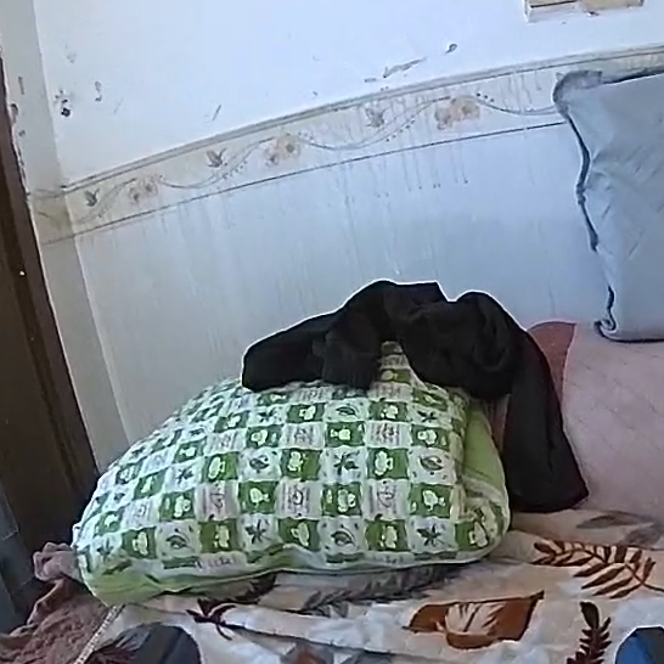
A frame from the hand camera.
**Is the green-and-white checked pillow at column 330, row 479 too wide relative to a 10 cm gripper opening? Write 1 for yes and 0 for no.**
1

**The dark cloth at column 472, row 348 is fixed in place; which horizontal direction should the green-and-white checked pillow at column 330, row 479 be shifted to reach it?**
Right.

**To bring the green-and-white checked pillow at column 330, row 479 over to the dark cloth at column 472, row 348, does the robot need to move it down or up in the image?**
Up.

